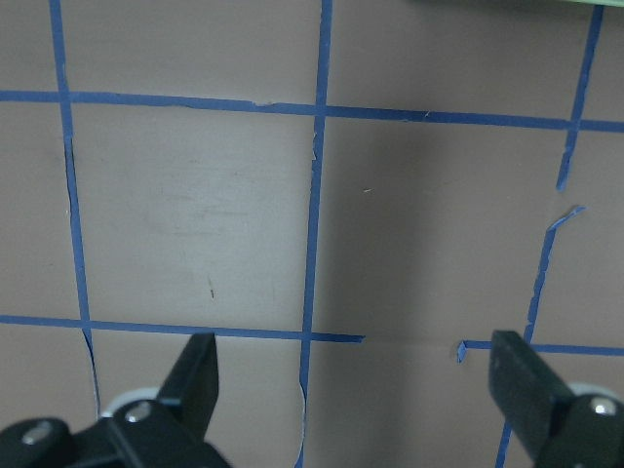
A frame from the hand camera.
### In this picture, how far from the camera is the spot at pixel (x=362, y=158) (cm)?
44cm

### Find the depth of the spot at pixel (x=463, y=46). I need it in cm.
41cm

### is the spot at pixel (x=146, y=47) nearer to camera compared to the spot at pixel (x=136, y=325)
Yes

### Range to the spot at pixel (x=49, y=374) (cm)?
51cm

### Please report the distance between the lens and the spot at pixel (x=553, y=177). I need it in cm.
44cm

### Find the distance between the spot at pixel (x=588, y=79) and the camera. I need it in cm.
41cm

